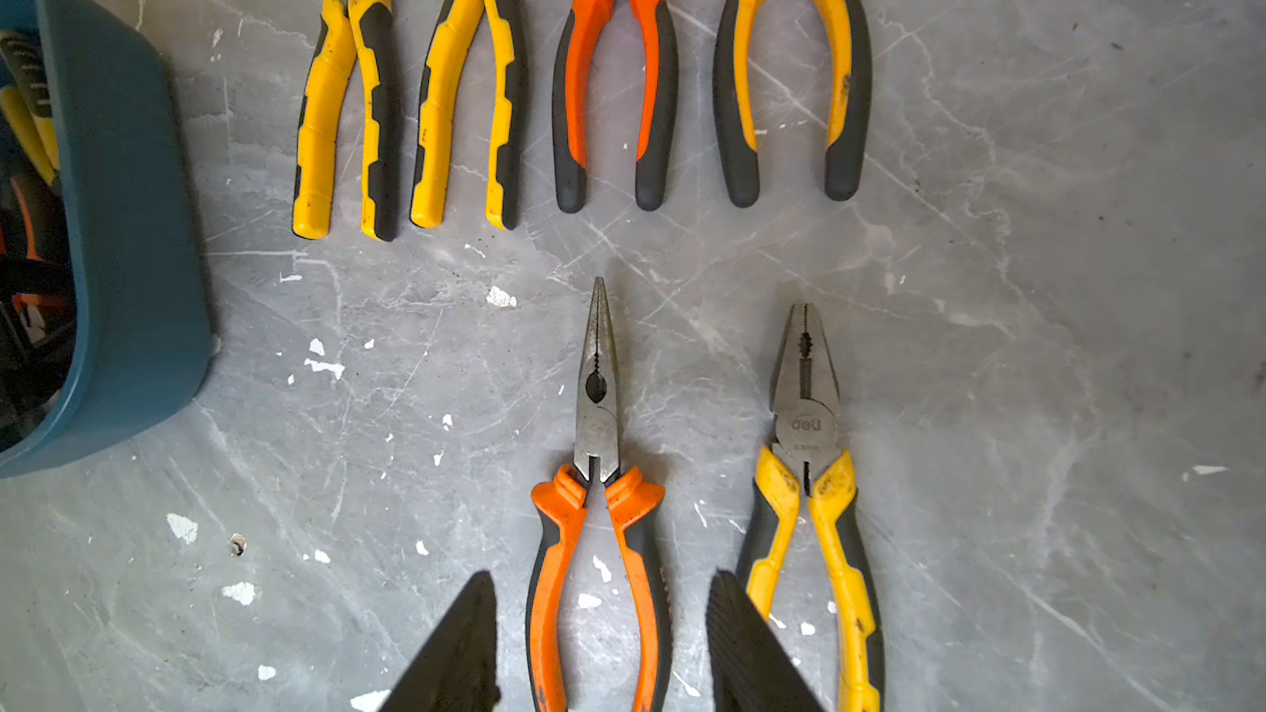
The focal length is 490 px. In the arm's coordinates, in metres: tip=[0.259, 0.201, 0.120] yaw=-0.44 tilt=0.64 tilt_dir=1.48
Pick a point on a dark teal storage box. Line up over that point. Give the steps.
Dark teal storage box: at (125, 219)
Spot straight below the gripper: (655, 496)
Gap right in the image ≈ -0.239 m
Gap up in the image ≈ 0.108 m
Image right, in the arm's axes = (cos(yaw), sin(yaw)) = (cos(-0.44), sin(-0.44)) = (0.905, -0.426)
Image up, in the arm's axes = (-sin(yaw), cos(yaw)) = (0.426, 0.905)
Move = gap right * image right + gap up * image up = -0.239 * (0.905, -0.426) + 0.108 * (0.426, 0.905) = (-0.170, 0.200) m
Target = tip + move = (0.259, 0.201) + (-0.170, 0.200) = (0.089, 0.401) m
Distance to move = sqrt((-0.170)^2 + 0.200^2) = 0.262 m
Lined up already (within 0.02 m)? 0.262 >= 0.02, so no
